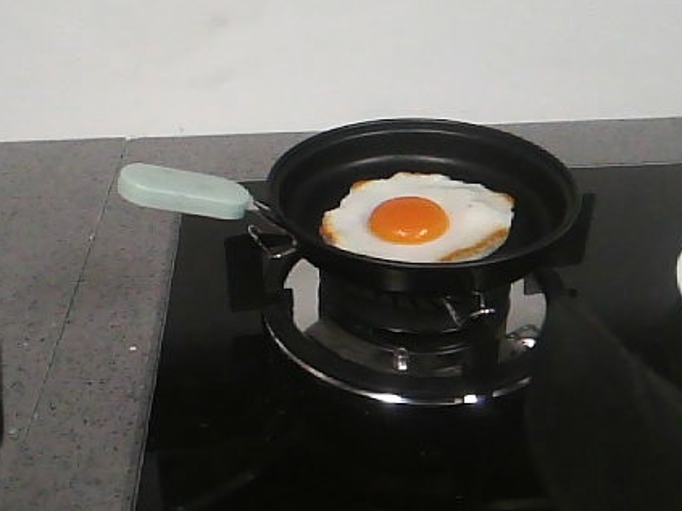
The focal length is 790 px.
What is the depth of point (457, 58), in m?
0.692
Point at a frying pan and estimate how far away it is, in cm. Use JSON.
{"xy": [311, 178], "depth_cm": 47.8}
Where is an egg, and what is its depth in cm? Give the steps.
Location: (405, 218)
Endpoints: (325, 211), (510, 224)
Size in pixels = √((510 - 325)² + (224 - 211)²) = 185 px
True size ≈ 9.9 cm
Distance from the camera = focal length · true size / size in pixels = 790 · 9.9 / 185 = 42.3 cm
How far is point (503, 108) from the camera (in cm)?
71.9
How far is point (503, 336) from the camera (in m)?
0.433
